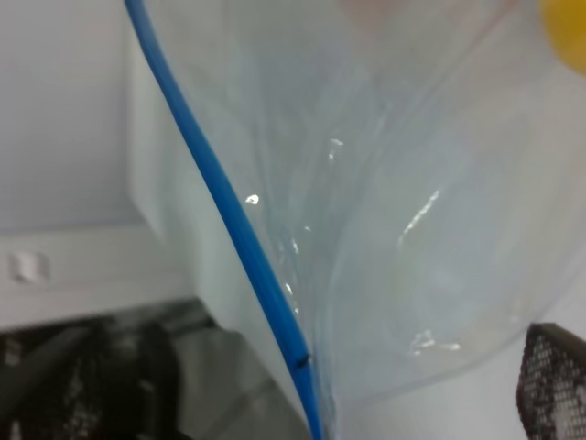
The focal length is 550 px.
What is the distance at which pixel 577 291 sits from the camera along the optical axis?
0.726 ft

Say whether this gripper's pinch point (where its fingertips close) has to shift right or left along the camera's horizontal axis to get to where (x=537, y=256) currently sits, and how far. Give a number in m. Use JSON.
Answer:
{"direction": "right", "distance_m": 0.100}

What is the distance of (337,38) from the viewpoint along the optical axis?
0.355 meters

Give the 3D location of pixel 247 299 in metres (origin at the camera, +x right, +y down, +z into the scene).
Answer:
(-0.040, 0.070, 0.512)

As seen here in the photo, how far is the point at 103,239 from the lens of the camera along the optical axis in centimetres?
104.1

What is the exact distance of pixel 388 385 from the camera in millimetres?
332

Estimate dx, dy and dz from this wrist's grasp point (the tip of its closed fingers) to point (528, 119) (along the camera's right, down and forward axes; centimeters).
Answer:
(9.5, -7.4, 11.5)

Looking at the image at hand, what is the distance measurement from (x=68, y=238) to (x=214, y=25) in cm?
62.9

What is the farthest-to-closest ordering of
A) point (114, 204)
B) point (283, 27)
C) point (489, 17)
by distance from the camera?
point (114, 204)
point (283, 27)
point (489, 17)

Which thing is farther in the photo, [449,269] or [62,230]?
[62,230]

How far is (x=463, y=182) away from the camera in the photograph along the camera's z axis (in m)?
0.270

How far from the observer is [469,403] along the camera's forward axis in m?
0.278

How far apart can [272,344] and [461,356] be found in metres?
0.220

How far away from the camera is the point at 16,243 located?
97.3 centimetres

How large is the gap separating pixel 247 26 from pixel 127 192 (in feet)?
1.737

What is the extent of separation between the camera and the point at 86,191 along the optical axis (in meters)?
0.909

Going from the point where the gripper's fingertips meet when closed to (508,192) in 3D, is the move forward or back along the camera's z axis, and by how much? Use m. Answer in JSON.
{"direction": "forward", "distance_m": 0.127}

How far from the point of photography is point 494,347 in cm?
26.1

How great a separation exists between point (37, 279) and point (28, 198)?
0.252m

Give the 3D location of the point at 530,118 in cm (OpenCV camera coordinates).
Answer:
(10.1, -4.4, 23.4)

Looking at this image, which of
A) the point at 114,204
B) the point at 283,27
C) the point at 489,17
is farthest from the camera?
the point at 114,204

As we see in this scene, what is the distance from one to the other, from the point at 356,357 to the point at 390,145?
134 mm

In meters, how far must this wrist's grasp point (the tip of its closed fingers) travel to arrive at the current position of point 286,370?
0.348

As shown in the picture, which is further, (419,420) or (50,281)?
(50,281)

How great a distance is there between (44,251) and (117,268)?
0.514ft

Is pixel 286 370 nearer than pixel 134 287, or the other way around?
pixel 286 370

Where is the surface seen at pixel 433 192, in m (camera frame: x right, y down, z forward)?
(0.074, -0.016, 0.289)
